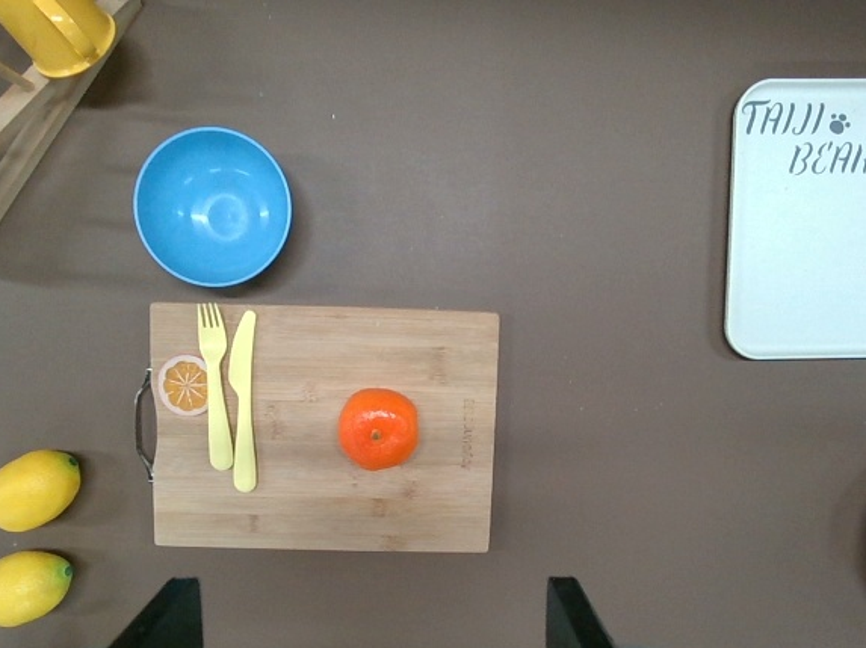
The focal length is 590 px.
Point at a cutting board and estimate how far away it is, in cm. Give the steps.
Position in the image: (312, 499)
Endpoints: (157, 424), (492, 432)
Apparent span = sqrt((492 - 157)**2 + (432 - 424)**2) = 335 px
True span ~ 32.3 cm
Depth = focal length * true span / apparent span = 590 * 32.3 / 335 = 56.9 cm
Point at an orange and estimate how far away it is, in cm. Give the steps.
Position in the image: (380, 419)
Endpoints: (378, 388), (378, 469)
Apparent span = 469 - 388 = 81 px
True span ~ 7.2 cm
Depth = focal length * true span / apparent span = 590 * 7.2 / 81 = 52.4 cm
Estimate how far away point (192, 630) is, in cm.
14.6
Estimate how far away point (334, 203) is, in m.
0.556
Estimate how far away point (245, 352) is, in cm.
55.3
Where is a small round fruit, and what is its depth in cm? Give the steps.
Position in the image: (34, 487)
Endpoints: (16, 460), (47, 522)
Apparent span = sqrt((47 - 16)**2 + (522 - 460)**2) = 69 px
True span ~ 6.4 cm
Depth = focal length * true span / apparent span = 590 * 6.4 / 69 = 54.7 cm
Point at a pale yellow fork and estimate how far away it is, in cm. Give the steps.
Position in the image: (212, 331)
Endpoints: (210, 303), (219, 469)
Apparent span = sqrt((219 - 210)**2 + (469 - 303)**2) = 166 px
True span ~ 15.8 cm
Depth = focal length * true span / apparent span = 590 * 15.8 / 166 = 56.2 cm
